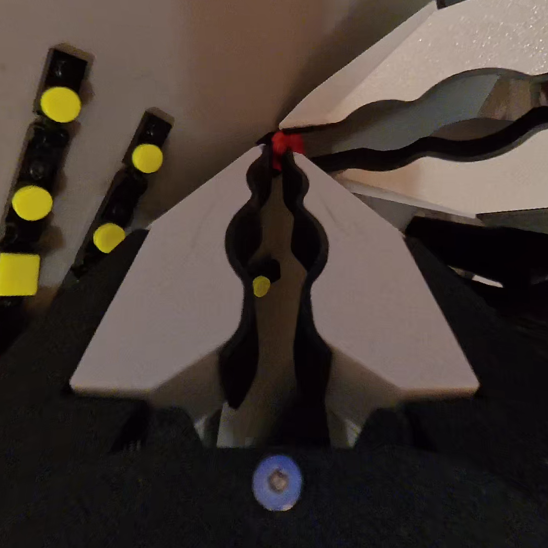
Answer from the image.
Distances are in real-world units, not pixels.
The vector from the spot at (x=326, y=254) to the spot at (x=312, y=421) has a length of 6.6 inches.
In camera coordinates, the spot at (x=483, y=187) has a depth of 4.8 inches.
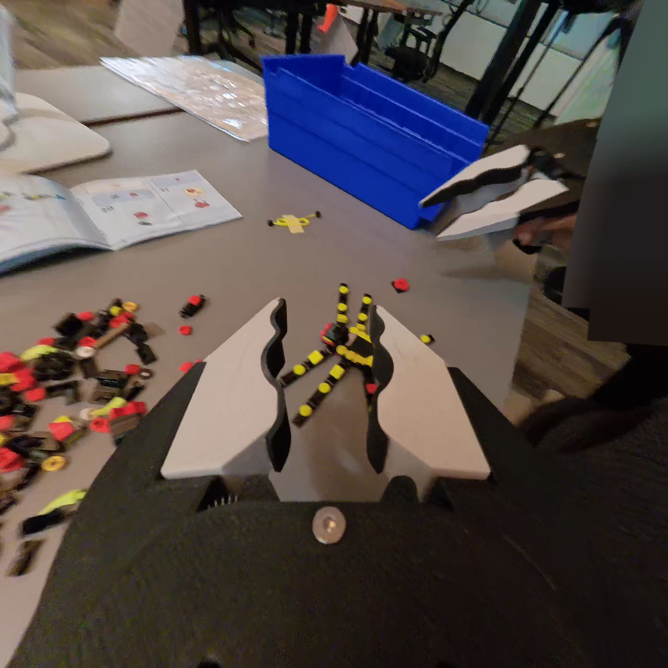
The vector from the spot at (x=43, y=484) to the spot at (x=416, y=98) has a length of 25.0 inches.
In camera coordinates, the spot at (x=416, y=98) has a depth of 18.2 inches.
